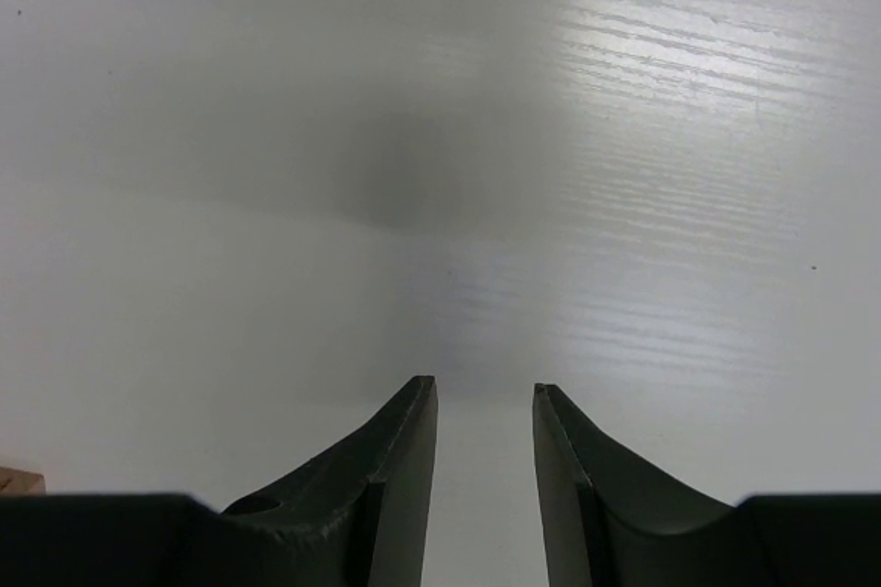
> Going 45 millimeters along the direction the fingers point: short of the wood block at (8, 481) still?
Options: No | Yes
No
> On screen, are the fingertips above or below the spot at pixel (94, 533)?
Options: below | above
above
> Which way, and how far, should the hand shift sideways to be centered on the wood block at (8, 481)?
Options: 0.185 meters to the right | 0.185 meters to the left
0.185 meters to the left
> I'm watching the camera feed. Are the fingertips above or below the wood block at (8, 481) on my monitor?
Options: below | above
above
